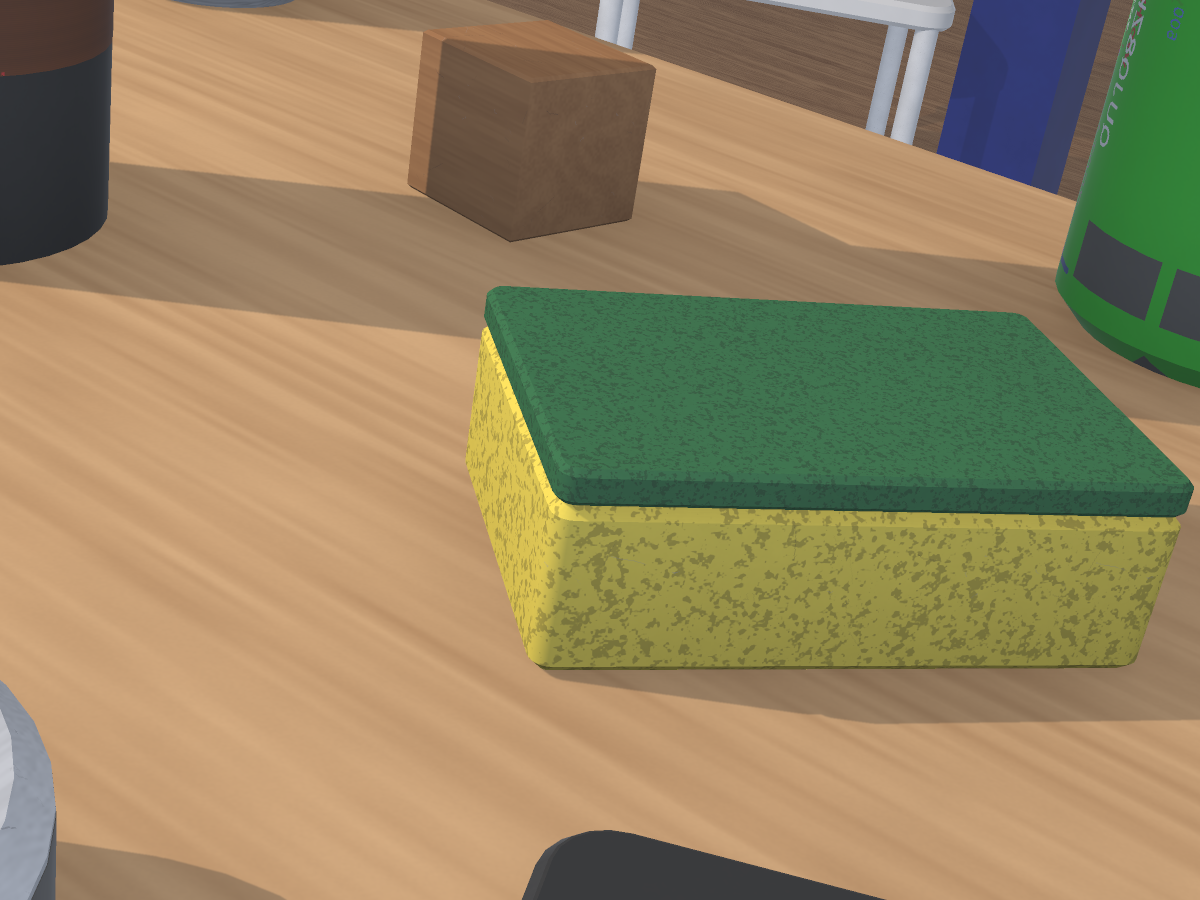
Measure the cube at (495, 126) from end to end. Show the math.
True size ≈ 5.6 cm
Edge pixels: (414, 118), (643, 143)
Apparent size = sqrt((643 - 414)^2 + (143 - 118)^2) = 230 px
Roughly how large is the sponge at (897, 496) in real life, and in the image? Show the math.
True size ≈ 11.7 cm
Edge pixels: (469, 474), (1184, 512)
Apparent size = sqrt((1184 - 469)^2 + (512 - 474)^2) = 716 px
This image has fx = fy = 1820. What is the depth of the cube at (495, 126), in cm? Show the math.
Distance = focal length * true size / apparent size = 1820 * 5.6 / 230 = 44.3 cm
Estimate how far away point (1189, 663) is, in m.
0.30
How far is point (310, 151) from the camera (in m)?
0.46
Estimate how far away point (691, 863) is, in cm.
22.6
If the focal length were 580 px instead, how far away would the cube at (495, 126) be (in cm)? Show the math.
Distance = focal length * true size / apparent size = 580 * 5.6 / 230 = 14.1 cm
